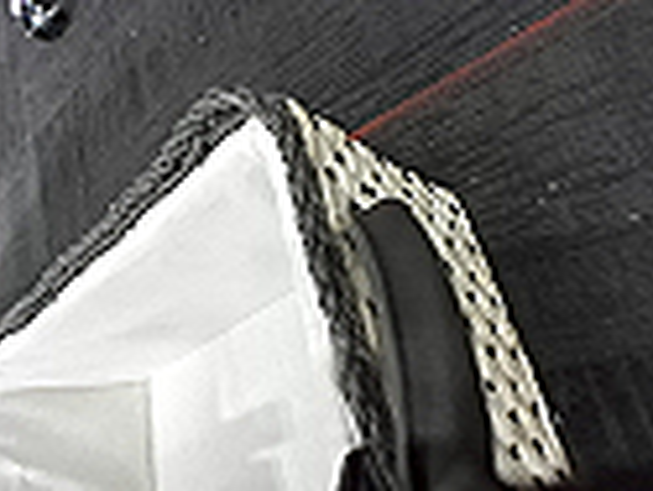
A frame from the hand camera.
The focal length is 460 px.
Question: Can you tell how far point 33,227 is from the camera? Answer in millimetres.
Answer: 907 mm from the camera.

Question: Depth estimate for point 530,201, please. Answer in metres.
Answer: The depth is 0.35 m.

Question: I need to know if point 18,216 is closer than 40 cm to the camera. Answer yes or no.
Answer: No

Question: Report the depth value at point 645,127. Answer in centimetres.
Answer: It's 31 cm away.

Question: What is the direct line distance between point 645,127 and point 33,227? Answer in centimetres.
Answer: Straight line: 100 cm.

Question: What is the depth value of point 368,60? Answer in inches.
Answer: I'd say 18 in.

